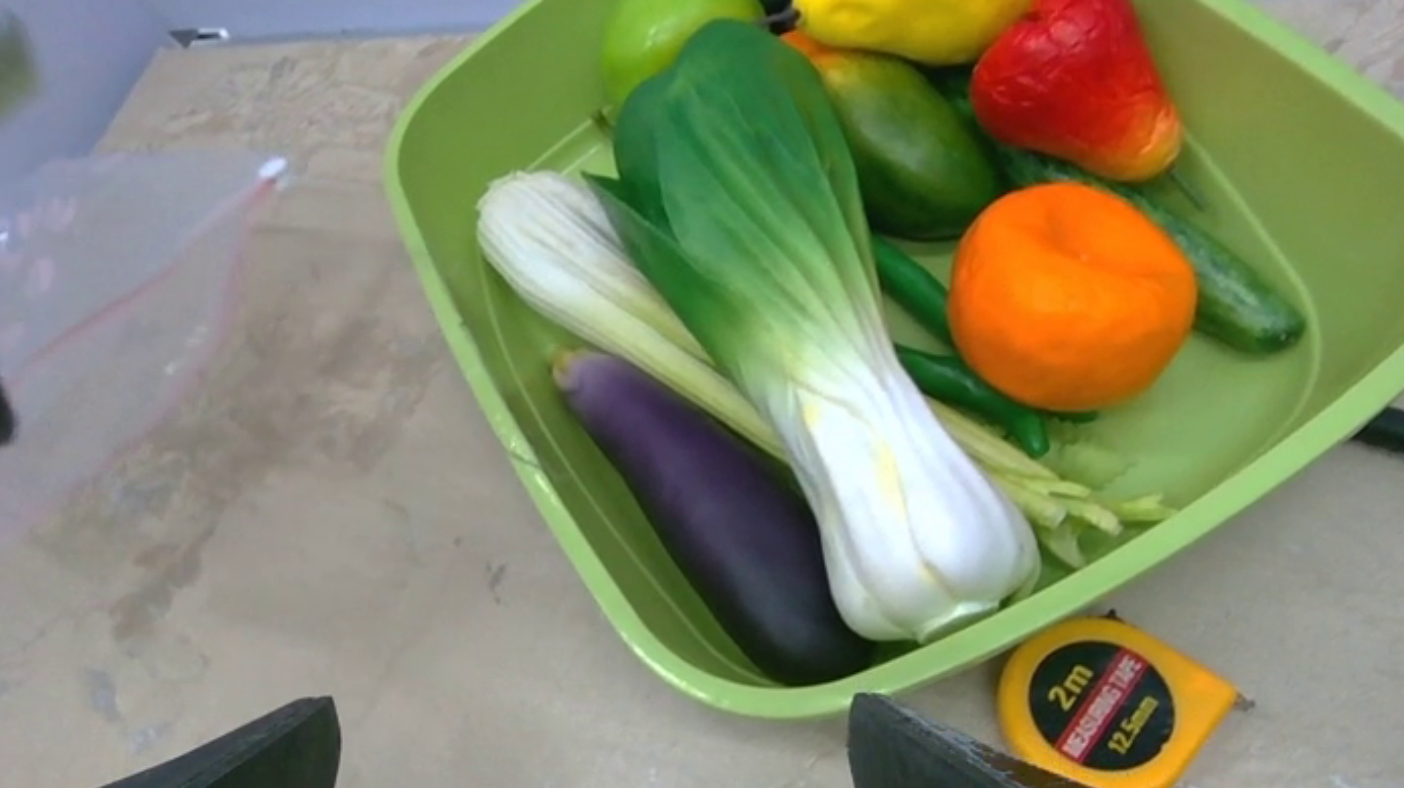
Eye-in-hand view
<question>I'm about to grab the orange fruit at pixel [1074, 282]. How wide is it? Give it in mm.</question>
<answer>It measures about 74 mm.</answer>
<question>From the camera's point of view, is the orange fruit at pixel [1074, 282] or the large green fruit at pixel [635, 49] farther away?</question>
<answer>Looks like the large green fruit.</answer>
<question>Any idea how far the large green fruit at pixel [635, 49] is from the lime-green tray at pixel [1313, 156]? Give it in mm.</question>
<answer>roughly 259 mm</answer>
